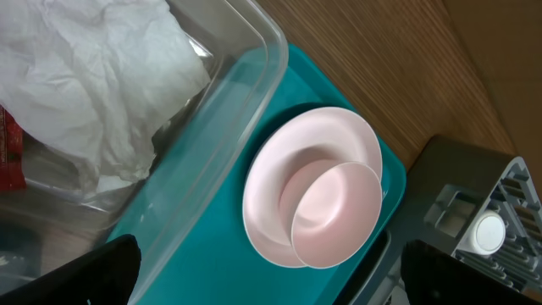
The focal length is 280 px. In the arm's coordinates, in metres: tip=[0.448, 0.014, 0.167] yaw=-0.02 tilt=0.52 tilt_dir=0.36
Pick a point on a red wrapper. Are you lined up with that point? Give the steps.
Red wrapper: pixel (13, 152)
Where the gripper would land: (180, 146)
Gap right in the image: about -0.100 m
Gap up in the image: about 0.013 m (measured parallel to the ground, though from here the point appears below the landing spot)
Image right, in the arm's axes = (cos(yaw), sin(yaw)) = (cos(-0.02), sin(-0.02)) = (1.000, -0.020)
Image up, in the arm's axes = (-sin(yaw), cos(yaw)) = (0.020, 1.000)
Move = gap right * image right + gap up * image up = -0.100 * (1.000, -0.020) + 0.013 * (0.020, 1.000) = (-0.100, 0.015) m
Goal = tip + move = (0.448, 0.014) + (-0.100, 0.015) = (0.348, 0.029) m
Distance to move = sqrt((-0.100)^2 + 0.015^2) = 0.101 m
Lined up (within 0.02 m)? 0.101 >= 0.02, so no
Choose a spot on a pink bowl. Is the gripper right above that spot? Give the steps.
Pink bowl: pixel (330, 206)
Where the gripper would land: (180, 146)
Gap right in the image: about 0.173 m
Gap up in the image: about -0.095 m
Image right, in the arm's axes = (cos(yaw), sin(yaw)) = (cos(-0.02), sin(-0.02)) = (1.000, -0.020)
Image up, in the arm's axes = (-sin(yaw), cos(yaw)) = (0.020, 1.000)
Move = gap right * image right + gap up * image up = 0.173 * (1.000, -0.020) + (-0.095) * (0.020, 1.000) = (0.171, -0.098) m
Goal = tip + move = (0.448, 0.014) + (0.171, -0.098) = (0.619, -0.084) m
Distance to move = sqrt(0.171^2 + (-0.098)^2) = 0.197 m
Lined up (within 0.02 m)? 0.197 >= 0.02, so no
